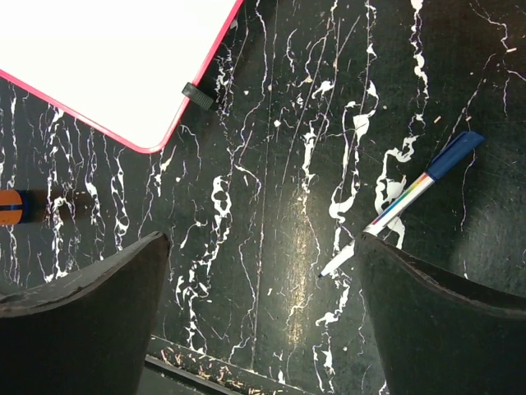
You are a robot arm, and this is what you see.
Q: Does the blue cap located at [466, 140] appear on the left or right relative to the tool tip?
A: right
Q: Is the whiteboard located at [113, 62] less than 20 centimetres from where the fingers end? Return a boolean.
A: false
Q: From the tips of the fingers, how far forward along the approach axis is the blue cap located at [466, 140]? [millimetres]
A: 102 millimetres
